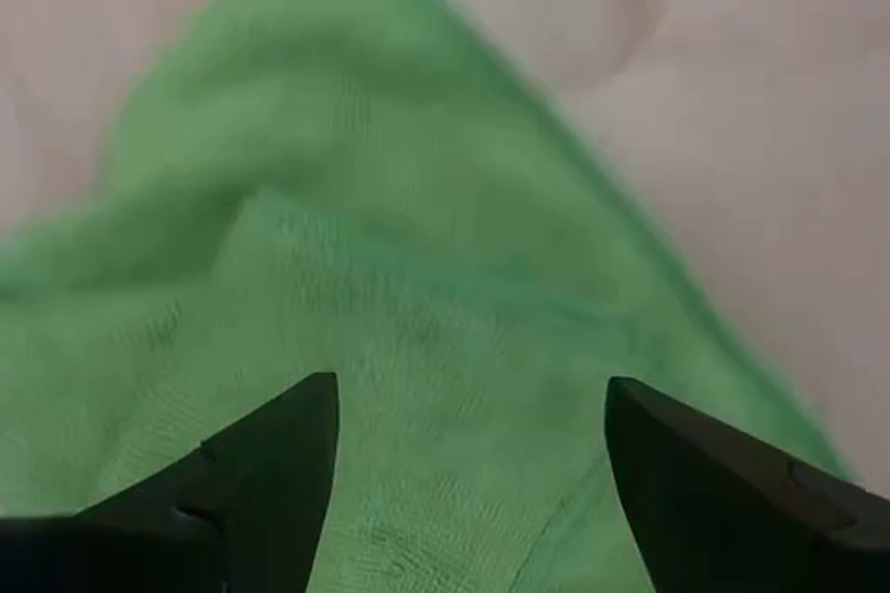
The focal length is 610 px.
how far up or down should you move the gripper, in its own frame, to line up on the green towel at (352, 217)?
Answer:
2.3 cm up
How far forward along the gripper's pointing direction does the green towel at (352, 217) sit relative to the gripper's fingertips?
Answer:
Around 4.2 cm
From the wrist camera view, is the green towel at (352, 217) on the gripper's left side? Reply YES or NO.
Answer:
YES
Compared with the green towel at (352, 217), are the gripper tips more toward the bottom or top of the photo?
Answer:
Bottom
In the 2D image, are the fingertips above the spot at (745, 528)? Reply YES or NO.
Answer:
YES
